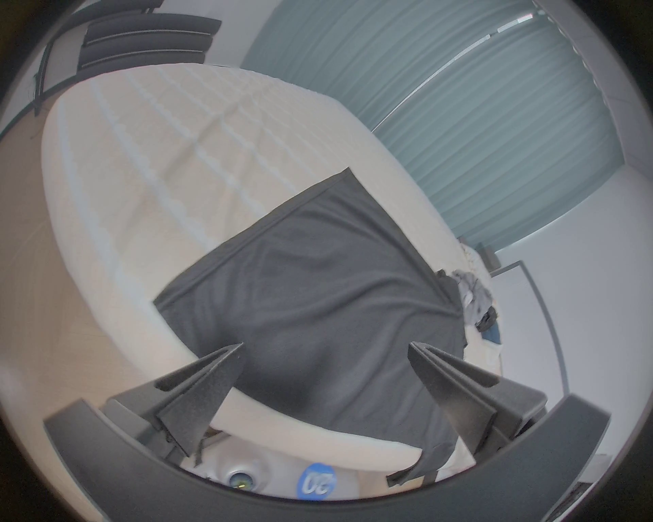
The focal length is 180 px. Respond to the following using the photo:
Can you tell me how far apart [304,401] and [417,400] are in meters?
0.20

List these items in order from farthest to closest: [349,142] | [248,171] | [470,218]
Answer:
[470,218] → [349,142] → [248,171]

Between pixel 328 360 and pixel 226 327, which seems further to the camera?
pixel 328 360

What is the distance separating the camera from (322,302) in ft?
0.61

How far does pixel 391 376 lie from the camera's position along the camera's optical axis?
0.648 ft

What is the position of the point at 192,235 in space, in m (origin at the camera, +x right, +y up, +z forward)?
(-0.120, 0.023, 0.135)

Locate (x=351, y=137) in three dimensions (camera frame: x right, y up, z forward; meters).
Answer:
(0.098, 0.472, 0.589)

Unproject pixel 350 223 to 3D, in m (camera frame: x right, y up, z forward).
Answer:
(0.041, 0.062, 0.285)

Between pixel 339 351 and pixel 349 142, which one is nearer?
pixel 339 351

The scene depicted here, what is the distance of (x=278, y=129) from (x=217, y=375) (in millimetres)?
391

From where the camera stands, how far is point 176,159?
14.4 cm

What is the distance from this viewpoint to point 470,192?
122.7cm

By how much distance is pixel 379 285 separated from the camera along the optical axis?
0.26 m

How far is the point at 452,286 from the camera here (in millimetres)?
485

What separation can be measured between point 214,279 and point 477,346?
891 millimetres

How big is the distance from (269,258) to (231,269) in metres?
0.04

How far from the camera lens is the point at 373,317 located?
0.735 feet

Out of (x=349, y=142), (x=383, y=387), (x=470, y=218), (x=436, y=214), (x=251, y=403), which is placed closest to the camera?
(x=251, y=403)

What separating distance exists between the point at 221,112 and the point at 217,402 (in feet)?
1.23

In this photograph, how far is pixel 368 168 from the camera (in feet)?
1.67

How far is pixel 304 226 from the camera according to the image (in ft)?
0.73

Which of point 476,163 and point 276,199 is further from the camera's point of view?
point 476,163

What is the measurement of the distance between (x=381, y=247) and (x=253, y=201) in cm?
22.5
